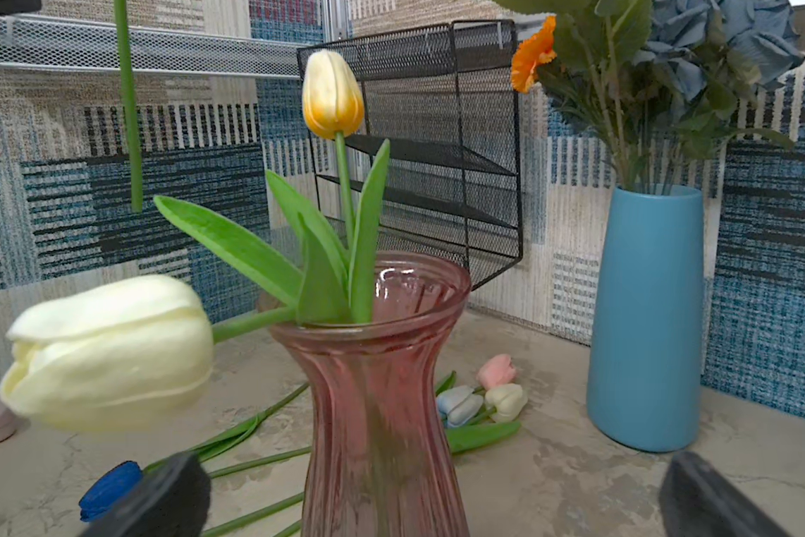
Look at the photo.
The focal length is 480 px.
Operator: If a divider is placed between the yellow tulip located at (333, 94) and the drooping white tulip located at (109, 353), on which side of it in the image does the yellow tulip located at (333, 94) end up, left or right?
Robot: Right
Operator: After mirroring the image left-to-right, would the drooping white tulip located at (109, 353) sit to the right or left of the yellow tulip located at (333, 94)?
Robot: Right
Operator: If someone denied that the drooping white tulip located at (109, 353) is nearer the camera than the yellow tulip located at (333, 94), would they be wrong or right?
Robot: Wrong
Operator: If this picture were rotated 90 degrees clockwise, which of the yellow tulip located at (333, 94) or the drooping white tulip located at (109, 353) would be further left?
Robot: The drooping white tulip
